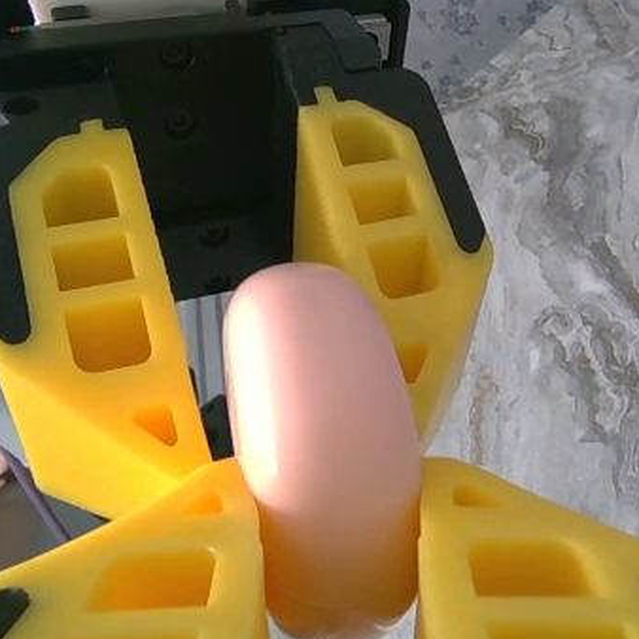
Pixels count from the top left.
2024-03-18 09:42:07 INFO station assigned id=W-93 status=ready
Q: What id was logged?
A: W-93
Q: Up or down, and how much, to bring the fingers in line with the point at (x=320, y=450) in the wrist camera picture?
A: up 1.7 centimeters
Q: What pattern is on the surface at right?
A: It has a grey and white marbled pattern with swirling veins.
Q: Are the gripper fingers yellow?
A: Yes, they are yellow.
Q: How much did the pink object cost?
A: The photo can't show what the pink object cost.
